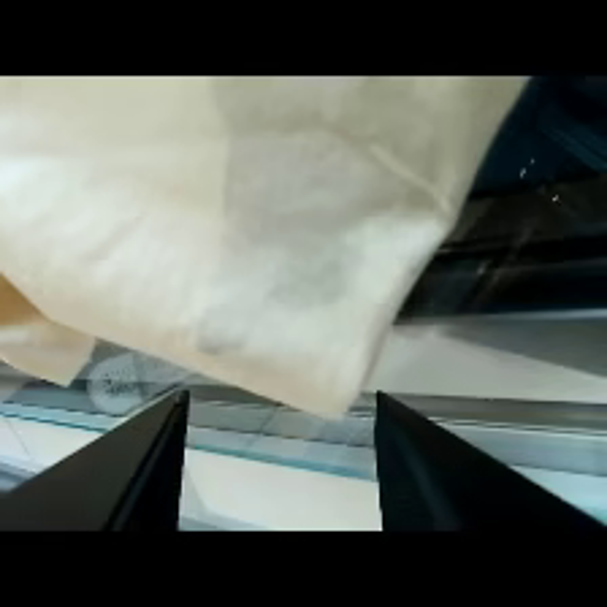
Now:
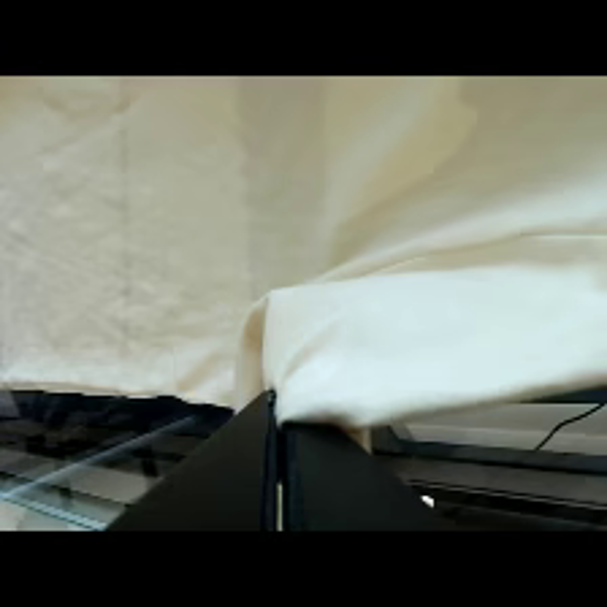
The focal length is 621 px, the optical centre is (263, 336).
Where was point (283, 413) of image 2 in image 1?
moved
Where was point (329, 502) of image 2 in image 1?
on the gripper
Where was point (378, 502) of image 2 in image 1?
on the gripper
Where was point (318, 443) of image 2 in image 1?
on the gripper
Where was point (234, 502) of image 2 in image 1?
on the gripper
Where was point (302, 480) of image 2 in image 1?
on the gripper
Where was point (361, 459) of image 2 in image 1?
on the gripper
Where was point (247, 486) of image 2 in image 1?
on the gripper
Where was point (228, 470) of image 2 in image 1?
on the gripper
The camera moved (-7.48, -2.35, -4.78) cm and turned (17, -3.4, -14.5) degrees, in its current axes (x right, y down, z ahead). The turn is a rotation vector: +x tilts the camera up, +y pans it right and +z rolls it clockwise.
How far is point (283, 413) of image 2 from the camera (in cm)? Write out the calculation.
Same point in image 1: it moved, so can't triangulate
Depth by eye ≈ 14.9 cm
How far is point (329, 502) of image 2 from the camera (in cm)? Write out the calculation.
Same point in image 1: it moves with the camera, so can't triangulate
Depth by eye ≈ 10.6 cm
